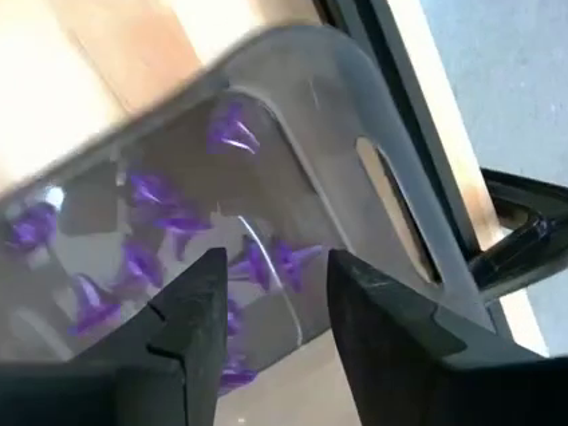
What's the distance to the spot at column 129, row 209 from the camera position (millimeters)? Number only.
172

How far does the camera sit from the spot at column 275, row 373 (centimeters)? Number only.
20.3

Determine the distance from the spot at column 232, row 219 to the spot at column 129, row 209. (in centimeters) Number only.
4.3

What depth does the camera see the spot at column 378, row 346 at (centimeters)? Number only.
8.0

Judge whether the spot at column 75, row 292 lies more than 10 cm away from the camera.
Yes

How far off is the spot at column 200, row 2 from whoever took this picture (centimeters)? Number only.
16.6

